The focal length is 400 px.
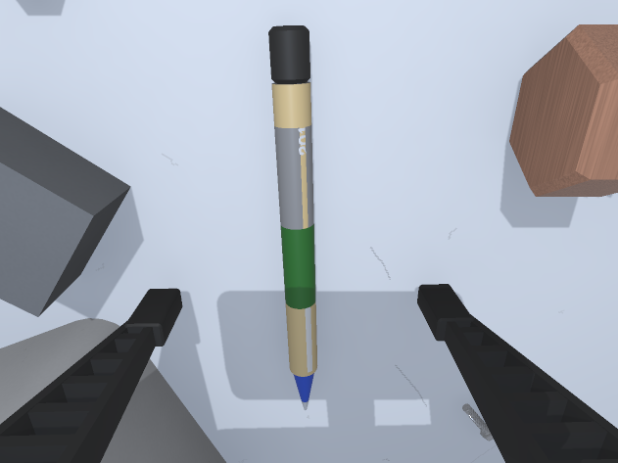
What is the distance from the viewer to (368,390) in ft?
0.457

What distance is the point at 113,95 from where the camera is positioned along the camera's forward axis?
9.7cm

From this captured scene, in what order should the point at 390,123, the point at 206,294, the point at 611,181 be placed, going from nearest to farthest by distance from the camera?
the point at 611,181 < the point at 390,123 < the point at 206,294

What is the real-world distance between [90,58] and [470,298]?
123mm

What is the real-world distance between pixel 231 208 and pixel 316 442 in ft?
0.323

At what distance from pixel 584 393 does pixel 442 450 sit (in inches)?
2.17

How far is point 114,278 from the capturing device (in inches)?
4.69

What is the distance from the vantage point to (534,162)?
0.090m

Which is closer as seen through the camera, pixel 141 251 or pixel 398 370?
pixel 141 251

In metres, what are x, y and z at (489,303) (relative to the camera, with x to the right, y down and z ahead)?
(0.057, 0.023, 0.124)

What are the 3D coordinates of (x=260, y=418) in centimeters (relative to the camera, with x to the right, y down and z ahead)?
(-1.8, 6.8, 14.4)

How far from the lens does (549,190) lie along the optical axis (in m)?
0.087

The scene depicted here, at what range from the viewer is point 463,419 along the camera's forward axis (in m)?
0.146

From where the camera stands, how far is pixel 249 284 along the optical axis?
4.74 inches

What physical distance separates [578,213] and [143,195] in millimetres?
122

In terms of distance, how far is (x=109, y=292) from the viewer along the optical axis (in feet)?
0.397
